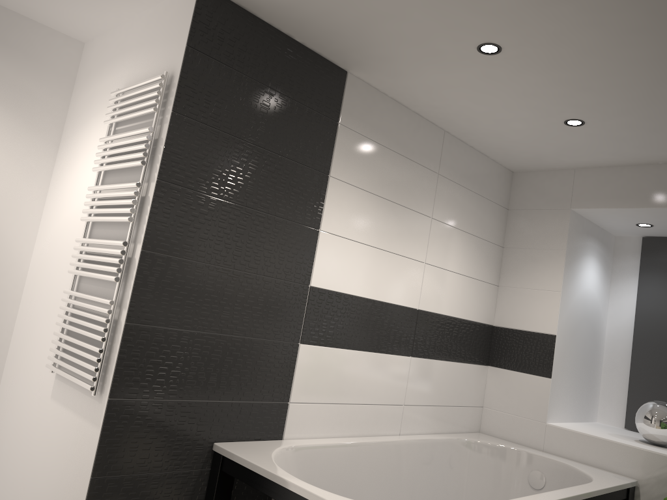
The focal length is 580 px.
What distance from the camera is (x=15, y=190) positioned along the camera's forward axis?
9.76ft

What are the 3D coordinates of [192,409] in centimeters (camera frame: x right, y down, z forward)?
(-58, 73, 237)

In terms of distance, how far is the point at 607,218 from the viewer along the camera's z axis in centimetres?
393

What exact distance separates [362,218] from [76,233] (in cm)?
141

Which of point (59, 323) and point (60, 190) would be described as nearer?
point (59, 323)

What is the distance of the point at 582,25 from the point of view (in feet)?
7.26

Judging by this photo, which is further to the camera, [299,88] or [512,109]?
[512,109]

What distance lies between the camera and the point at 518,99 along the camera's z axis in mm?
2972

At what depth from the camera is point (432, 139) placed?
3.50 meters

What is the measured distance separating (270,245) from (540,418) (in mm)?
2223

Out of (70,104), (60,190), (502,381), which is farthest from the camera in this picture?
(502,381)

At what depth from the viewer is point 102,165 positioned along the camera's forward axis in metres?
2.60

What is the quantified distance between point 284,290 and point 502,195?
6.79ft

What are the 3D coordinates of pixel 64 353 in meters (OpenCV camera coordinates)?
(-1.10, 0.50, 2.36)

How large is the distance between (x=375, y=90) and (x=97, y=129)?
1436 mm

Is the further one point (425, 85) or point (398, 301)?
point (398, 301)

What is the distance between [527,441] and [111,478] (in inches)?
104

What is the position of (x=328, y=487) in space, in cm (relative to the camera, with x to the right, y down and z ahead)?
(-2, 123, 277)

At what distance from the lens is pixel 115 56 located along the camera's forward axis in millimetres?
2836

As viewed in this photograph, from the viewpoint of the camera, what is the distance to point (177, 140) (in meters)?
2.30

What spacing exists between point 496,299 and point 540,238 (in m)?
0.52

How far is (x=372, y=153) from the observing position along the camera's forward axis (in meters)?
3.12

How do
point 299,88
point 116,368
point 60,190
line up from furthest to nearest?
1. point 60,190
2. point 299,88
3. point 116,368
